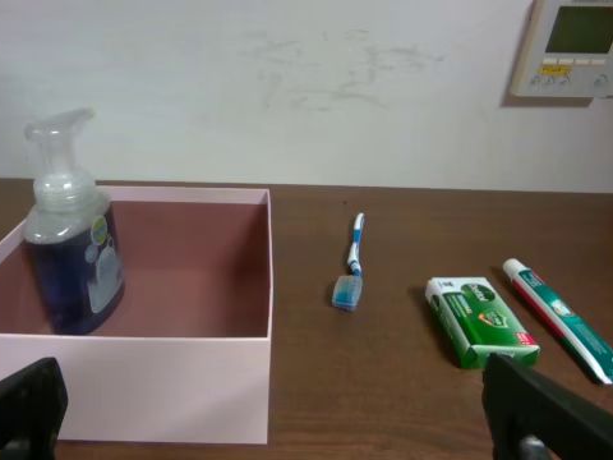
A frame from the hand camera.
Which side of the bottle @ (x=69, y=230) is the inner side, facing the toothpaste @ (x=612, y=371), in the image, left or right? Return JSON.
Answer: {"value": "right"}
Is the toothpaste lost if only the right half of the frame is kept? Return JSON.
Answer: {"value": "no"}
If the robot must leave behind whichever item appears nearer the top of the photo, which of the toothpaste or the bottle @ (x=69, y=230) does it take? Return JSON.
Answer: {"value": "the toothpaste"}
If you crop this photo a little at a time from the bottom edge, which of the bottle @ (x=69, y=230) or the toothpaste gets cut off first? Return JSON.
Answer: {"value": "the toothpaste"}
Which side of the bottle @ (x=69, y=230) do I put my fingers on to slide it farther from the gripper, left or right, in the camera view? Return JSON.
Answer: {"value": "right"}
